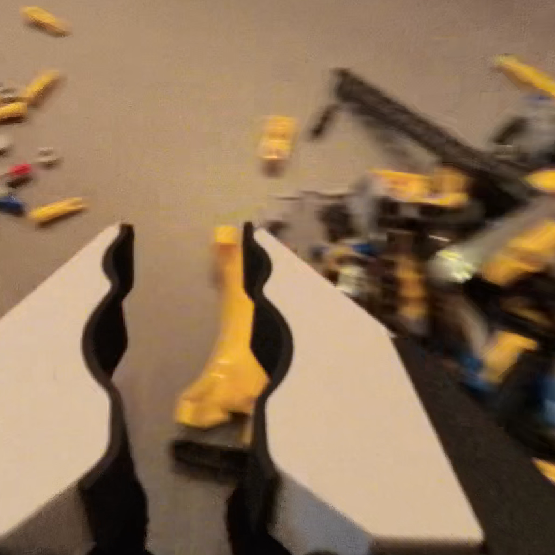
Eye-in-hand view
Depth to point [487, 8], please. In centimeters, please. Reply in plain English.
The distance between the lens and point [487, 8] is 26.7 centimeters.
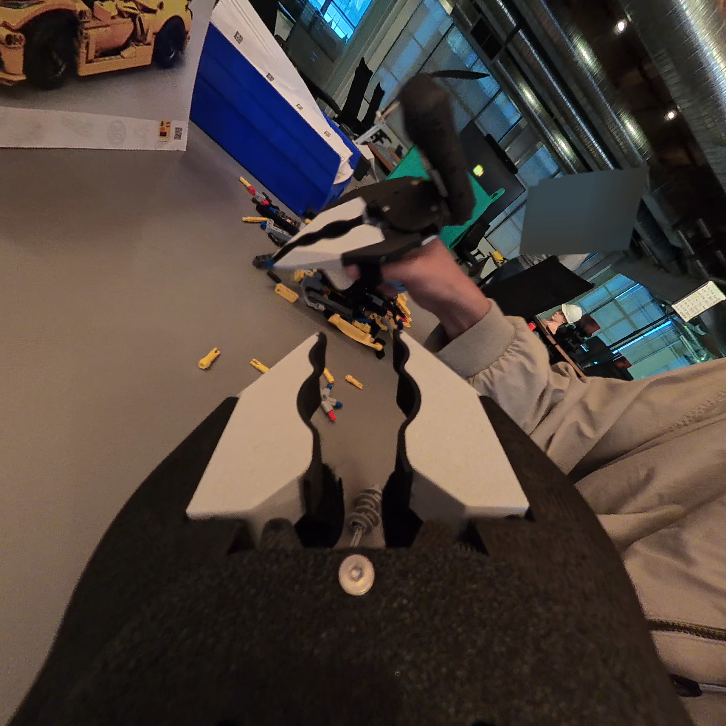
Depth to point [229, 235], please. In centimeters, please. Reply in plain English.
The distance between the lens and point [229, 235] is 30.7 centimeters.
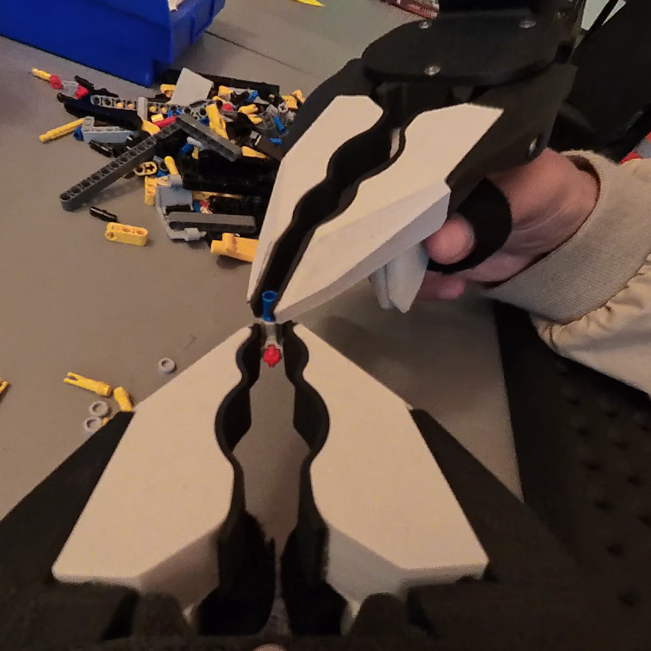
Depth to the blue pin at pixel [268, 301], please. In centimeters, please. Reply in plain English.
The distance between the lens and the blue pin at pixel [268, 301] is 13.2 centimeters.
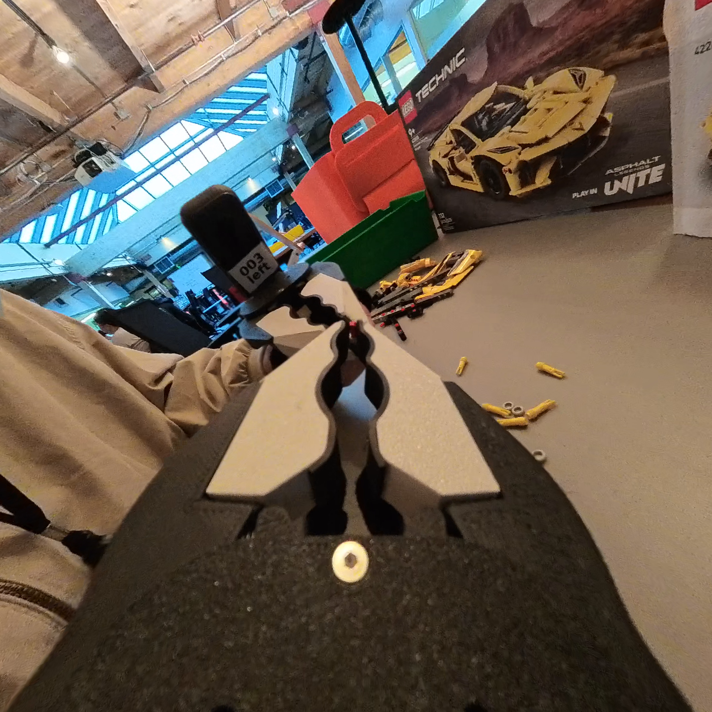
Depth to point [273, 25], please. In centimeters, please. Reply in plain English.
The distance between the lens and point [273, 25] is 401.6 centimeters.
